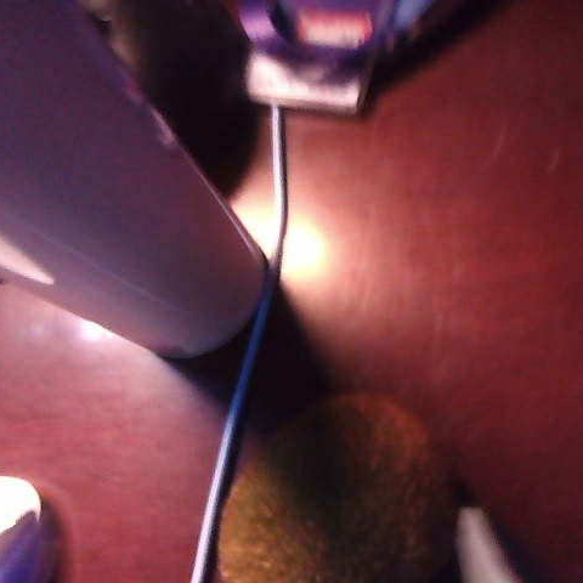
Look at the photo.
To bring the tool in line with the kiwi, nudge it right.
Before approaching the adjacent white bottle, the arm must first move 45 mm to the left and 41 mm up.
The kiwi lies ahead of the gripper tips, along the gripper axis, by 36 mm.
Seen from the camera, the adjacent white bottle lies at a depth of 123 mm.
